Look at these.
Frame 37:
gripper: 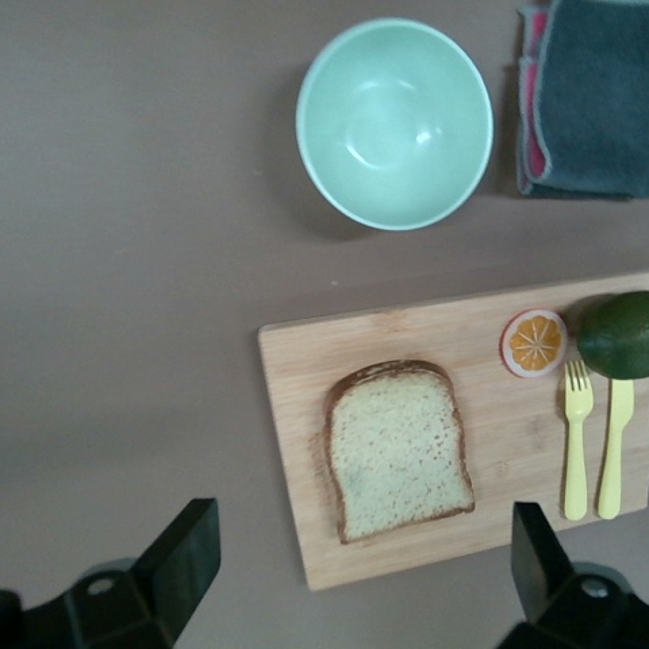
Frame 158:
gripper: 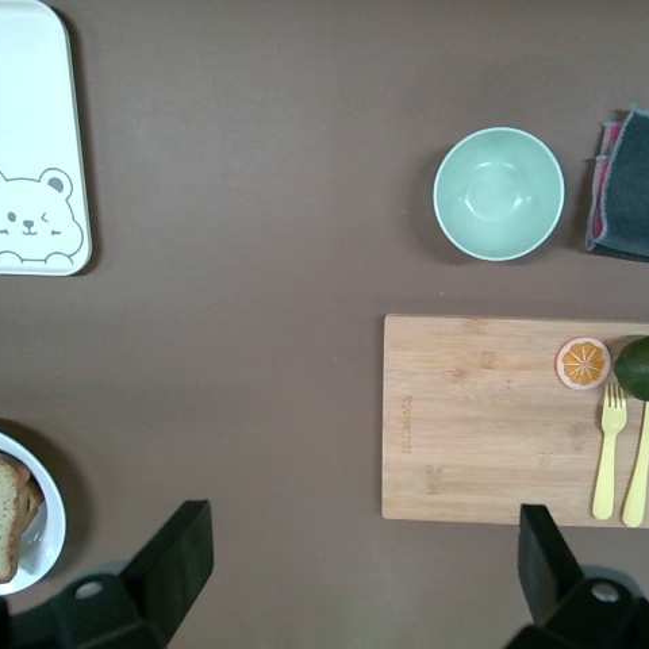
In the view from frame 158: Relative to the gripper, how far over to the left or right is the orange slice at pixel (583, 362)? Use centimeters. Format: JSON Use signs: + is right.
{"right_cm": 20.1}
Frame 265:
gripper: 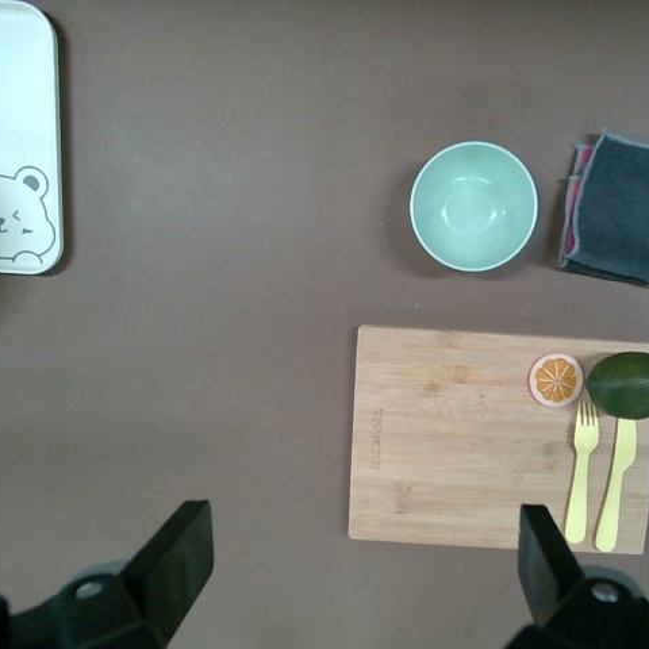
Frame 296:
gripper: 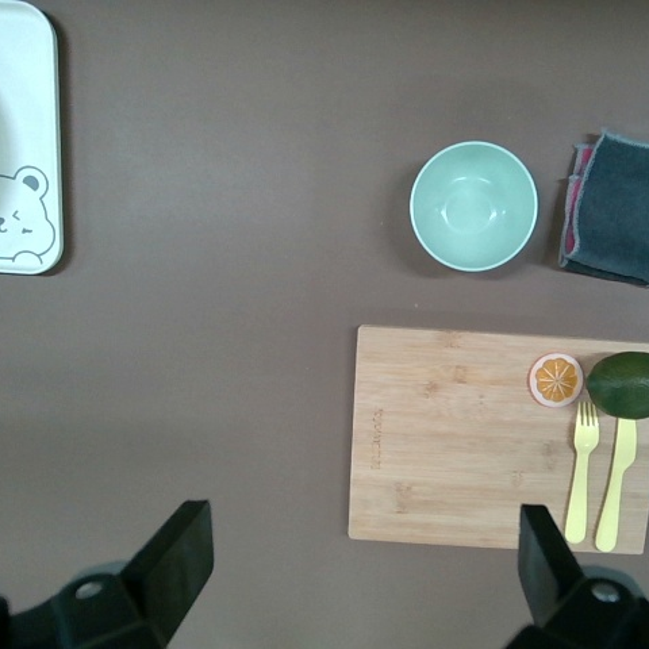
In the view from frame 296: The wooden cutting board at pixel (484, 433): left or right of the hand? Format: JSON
{"estimate": "right"}
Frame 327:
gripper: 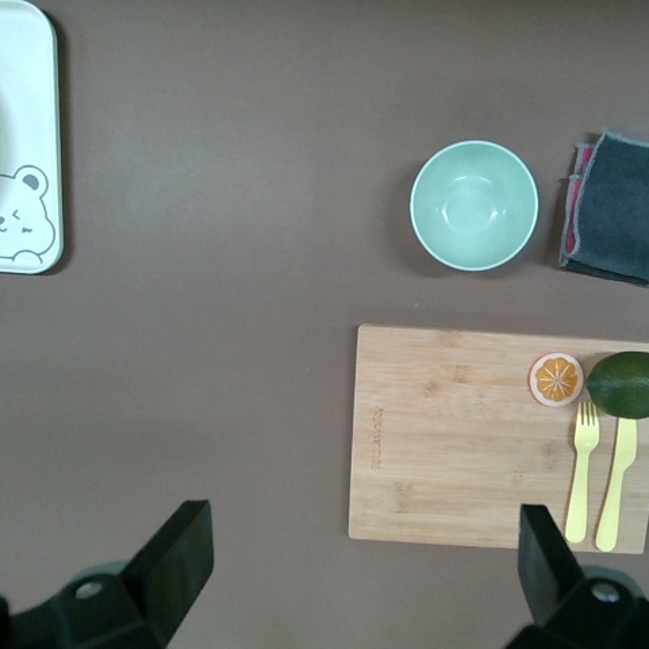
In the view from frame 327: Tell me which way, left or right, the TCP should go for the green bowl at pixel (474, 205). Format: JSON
{"estimate": "right"}
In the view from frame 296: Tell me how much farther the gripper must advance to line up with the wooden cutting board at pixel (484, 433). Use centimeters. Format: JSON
{"estimate_cm": 38.5}
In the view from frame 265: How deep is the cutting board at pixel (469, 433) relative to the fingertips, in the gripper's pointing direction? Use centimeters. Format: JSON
{"estimate_cm": 38.6}
